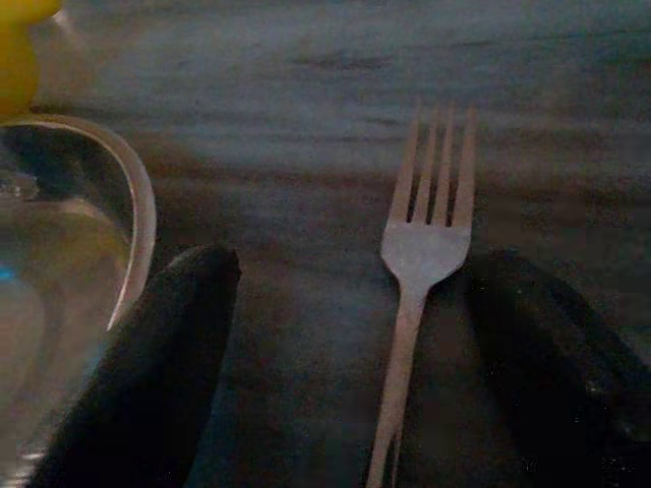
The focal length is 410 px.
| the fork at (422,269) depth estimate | 10.2 cm |
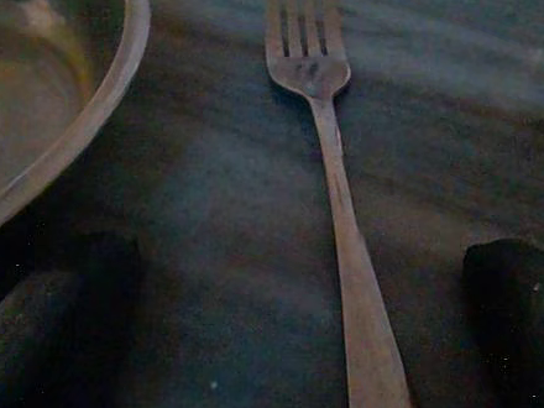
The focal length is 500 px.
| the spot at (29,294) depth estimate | 6.9 cm |
